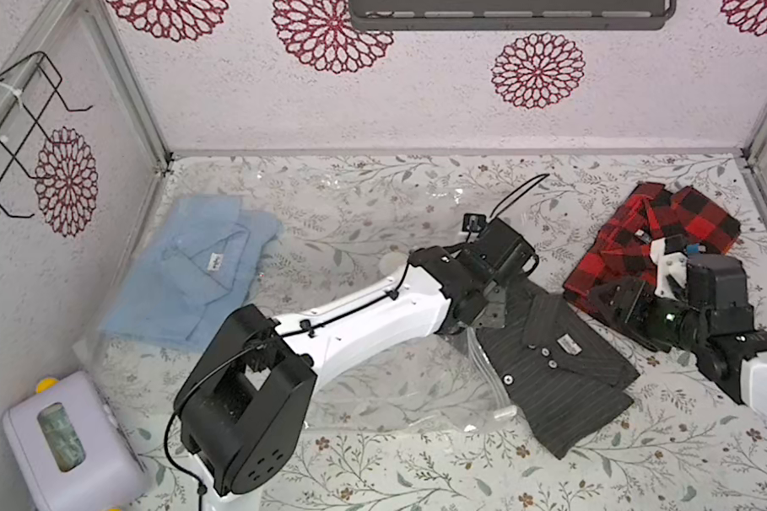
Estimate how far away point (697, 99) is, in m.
1.191
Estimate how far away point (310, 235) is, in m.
1.116
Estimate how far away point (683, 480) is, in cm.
84.7
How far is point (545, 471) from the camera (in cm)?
85.8
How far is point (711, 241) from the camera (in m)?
1.066
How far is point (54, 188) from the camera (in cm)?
94.3
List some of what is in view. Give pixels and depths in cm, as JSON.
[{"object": "lilac toy toaster", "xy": [78, 467], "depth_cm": 76.3}]
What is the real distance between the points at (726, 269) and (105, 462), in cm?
77.6
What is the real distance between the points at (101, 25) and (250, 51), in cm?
23.4
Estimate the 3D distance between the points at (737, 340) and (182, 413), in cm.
54.9
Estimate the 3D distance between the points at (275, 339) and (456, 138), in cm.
81.2
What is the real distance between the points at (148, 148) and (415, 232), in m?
0.558
